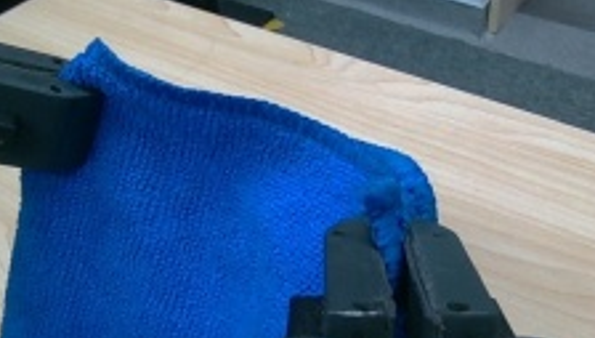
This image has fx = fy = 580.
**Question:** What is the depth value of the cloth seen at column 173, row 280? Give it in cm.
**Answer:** Roughly 14.7 centimeters

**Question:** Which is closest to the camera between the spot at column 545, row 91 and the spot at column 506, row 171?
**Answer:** The spot at column 506, row 171

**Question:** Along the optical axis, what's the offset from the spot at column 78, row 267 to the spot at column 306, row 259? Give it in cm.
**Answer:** Roughly -3.0 centimeters

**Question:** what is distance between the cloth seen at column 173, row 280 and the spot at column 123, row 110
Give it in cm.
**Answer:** Roughly 4.5 centimeters

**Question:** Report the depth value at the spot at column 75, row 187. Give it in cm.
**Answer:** Roughly 15.5 centimeters

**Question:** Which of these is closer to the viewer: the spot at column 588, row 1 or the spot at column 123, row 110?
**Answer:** The spot at column 123, row 110

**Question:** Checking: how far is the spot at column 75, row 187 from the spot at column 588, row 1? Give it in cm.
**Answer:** Roughly 168.1 centimeters

